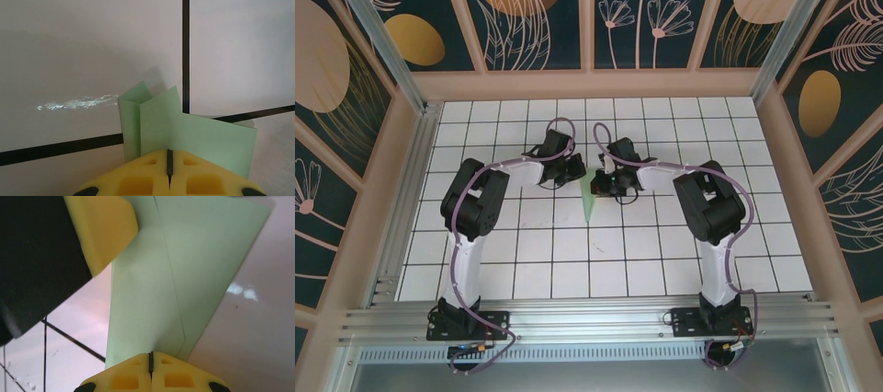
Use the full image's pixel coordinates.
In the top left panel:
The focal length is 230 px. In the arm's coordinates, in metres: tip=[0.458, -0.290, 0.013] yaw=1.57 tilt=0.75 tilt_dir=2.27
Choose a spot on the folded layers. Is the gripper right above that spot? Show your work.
Folded layers: at (197, 132)
Going straight down, the gripper lands at: (165, 159)
Gap right in the picture ≈ 0.017 m
Gap up in the picture ≈ 0.009 m
Picture right, in the arm's axes = (cos(yaw), sin(yaw)) = (cos(1.57), sin(1.57)) = (0.001, 1.000)
Picture up, in the arm's axes = (-sin(yaw), cos(yaw)) = (-1.000, 0.001)
Move = gap right · picture right + gap up · picture up = 0.017 · (0.001, 1.000) + 0.009 · (-1.000, 0.001) = (-0.009, 0.017) m
Goal = tip + move = (0.458, -0.290) + (-0.009, 0.017) = (0.449, -0.273) m
Distance to move = √((-0.009)² + 0.017²) = 0.019 m
Lined up (within 0.02 m)? 0.019 < 0.02, so yes
